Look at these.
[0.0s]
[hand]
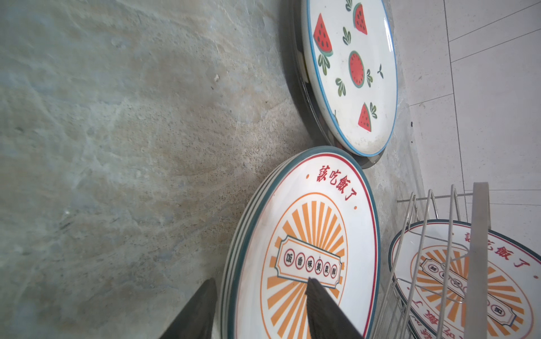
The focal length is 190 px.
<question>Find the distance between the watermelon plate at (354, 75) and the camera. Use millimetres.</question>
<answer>Its depth is about 227 mm.</answer>
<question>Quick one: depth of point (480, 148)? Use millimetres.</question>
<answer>That's 426 mm.</answer>
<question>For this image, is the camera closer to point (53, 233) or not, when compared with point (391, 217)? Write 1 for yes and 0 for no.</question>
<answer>1</answer>
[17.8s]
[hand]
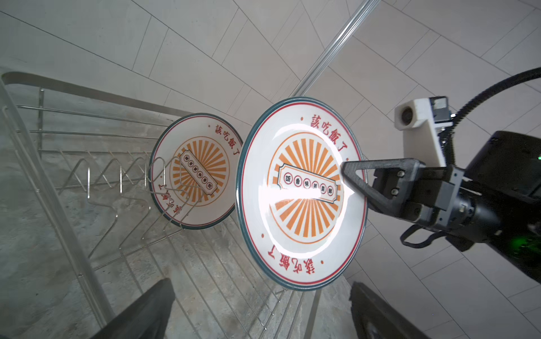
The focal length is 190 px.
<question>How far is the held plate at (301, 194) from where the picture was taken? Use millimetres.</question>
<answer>Approximately 203 mm.</answer>
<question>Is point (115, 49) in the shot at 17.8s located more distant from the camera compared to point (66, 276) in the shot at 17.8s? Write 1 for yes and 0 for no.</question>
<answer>1</answer>
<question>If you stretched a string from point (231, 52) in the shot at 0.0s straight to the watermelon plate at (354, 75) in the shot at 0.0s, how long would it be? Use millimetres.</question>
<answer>Roughly 163 mm.</answer>
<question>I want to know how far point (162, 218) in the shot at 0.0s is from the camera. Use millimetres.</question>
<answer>Roughly 111 mm from the viewpoint.</answer>
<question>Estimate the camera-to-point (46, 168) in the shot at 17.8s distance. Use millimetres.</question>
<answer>Roughly 261 mm from the viewpoint.</answer>
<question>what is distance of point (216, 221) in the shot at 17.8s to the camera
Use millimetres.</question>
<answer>I'd estimate 295 mm.</answer>
